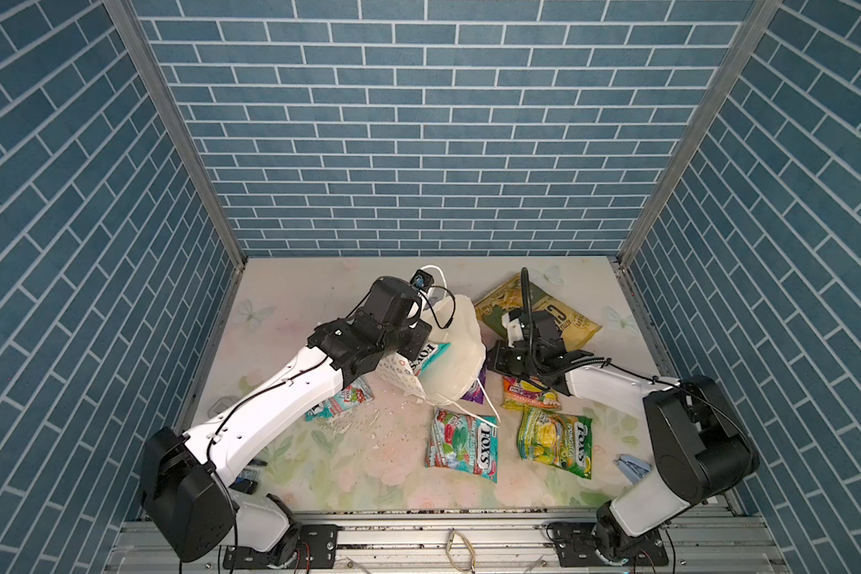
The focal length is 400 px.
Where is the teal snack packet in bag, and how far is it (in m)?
(461, 442), 0.841 m
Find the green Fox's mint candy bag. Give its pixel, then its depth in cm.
(359, 393), 92.7 cm
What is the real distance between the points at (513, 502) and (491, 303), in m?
0.460
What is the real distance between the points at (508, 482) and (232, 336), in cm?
77.2
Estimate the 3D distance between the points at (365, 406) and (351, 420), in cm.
4.4
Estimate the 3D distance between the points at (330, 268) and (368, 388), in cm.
43.2
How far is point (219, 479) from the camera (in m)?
0.418
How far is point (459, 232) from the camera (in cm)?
119.4
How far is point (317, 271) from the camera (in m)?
1.224
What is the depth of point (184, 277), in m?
0.983
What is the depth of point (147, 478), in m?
0.431
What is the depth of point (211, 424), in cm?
44.0
